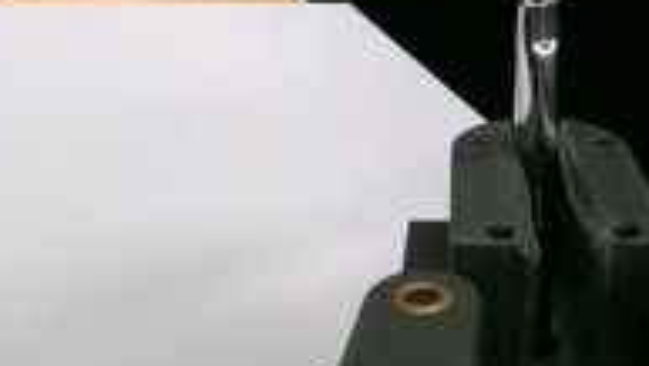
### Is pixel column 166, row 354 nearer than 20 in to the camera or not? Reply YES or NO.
YES

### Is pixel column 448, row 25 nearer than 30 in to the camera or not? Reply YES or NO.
NO

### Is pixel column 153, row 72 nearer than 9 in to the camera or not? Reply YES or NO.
NO

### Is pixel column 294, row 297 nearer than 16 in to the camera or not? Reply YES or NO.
YES

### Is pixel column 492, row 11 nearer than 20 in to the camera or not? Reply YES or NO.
NO

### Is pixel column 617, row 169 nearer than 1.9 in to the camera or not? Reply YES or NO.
NO

